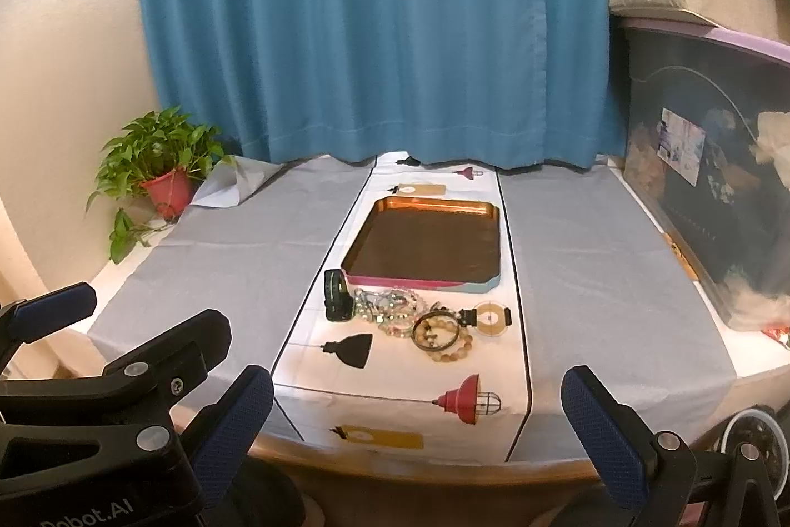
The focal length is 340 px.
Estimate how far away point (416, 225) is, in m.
0.658
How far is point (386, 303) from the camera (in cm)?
49.6
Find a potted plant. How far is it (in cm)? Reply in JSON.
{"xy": [163, 152], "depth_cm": 65.0}
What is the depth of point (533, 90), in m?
0.662
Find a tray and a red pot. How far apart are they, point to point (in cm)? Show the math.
Tray: at (413, 242), depth ≈ 61.4 cm
Red pot: at (169, 192), depth ≈ 69.9 cm
Difference in the image plane ≈ 64.5 cm
Depth difference = 69.9 − 61.4 = 8.5 cm
Straight-line distance = √(difference in the image plane² + depth difference²) = √(64.5² + 8.5²) = 65.1 cm
